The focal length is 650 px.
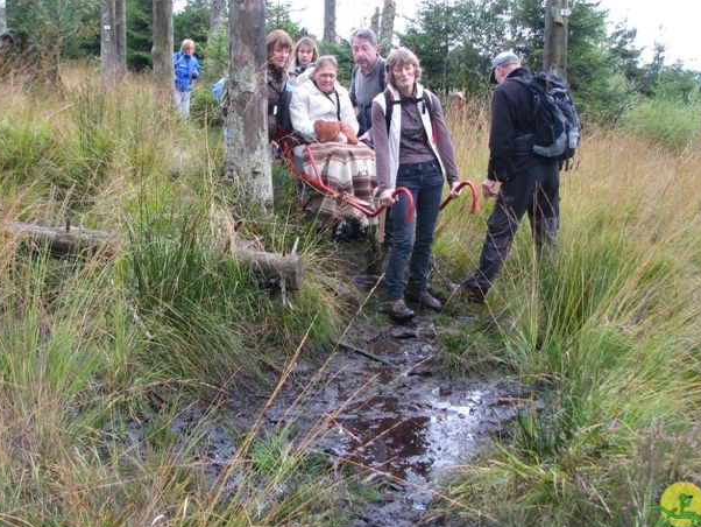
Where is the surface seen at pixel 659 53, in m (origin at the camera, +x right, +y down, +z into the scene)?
(12.25, -8.33, 25.64)

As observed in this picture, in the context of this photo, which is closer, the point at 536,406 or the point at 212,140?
the point at 536,406

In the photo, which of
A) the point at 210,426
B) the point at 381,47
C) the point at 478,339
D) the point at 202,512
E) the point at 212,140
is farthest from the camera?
the point at 381,47

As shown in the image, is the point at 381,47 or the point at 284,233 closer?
the point at 284,233

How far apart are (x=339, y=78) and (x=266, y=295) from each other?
10.6m

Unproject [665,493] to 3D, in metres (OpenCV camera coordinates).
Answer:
(1.04, 0.76, 2.14)

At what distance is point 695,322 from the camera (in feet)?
11.5

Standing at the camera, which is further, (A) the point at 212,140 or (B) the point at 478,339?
(A) the point at 212,140

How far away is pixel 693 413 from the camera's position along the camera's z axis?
301cm

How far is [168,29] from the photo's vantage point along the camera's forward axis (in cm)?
984

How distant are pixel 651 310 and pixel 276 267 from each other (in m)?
2.32

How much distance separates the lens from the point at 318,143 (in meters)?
5.86

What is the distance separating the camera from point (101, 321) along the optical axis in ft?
10.7

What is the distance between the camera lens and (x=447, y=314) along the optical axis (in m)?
5.36

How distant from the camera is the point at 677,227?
15.3 feet

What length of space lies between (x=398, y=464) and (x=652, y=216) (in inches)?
130

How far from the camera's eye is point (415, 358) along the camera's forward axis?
15.1ft

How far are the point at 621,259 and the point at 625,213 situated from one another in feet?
4.14

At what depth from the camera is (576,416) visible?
9.90 ft

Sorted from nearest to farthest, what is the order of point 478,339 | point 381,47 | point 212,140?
point 478,339 < point 212,140 < point 381,47

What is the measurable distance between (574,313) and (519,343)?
38 centimetres

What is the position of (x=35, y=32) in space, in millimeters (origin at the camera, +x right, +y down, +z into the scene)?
(-4293, -3151, 8913)

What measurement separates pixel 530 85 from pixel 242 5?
7.34 ft
